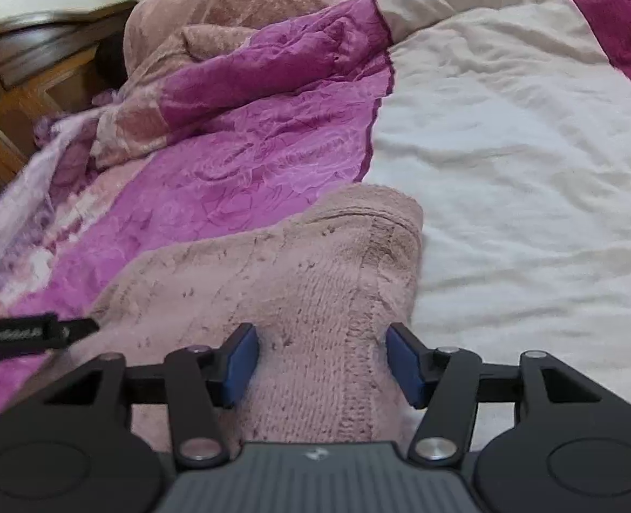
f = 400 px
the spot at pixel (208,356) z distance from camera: 3.9 in.
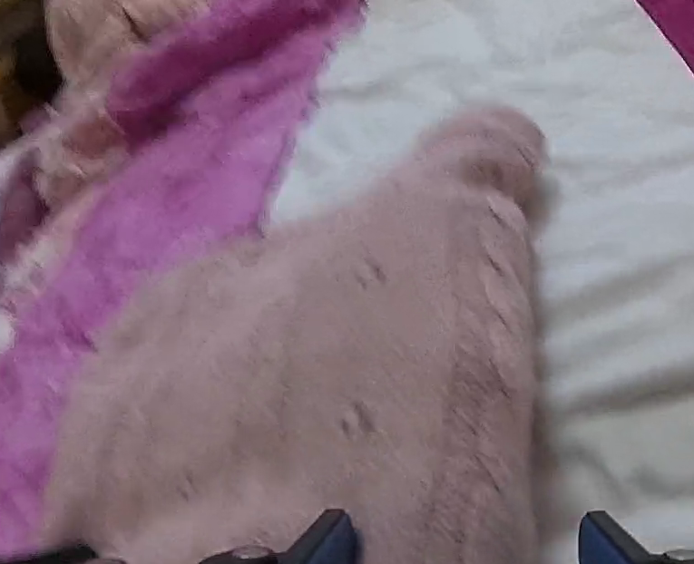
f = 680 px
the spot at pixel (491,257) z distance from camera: 7.8 in.
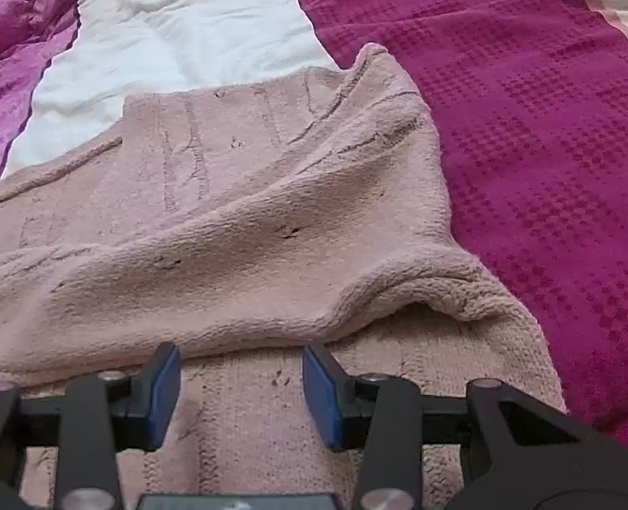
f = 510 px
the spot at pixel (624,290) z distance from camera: 6.1 in.
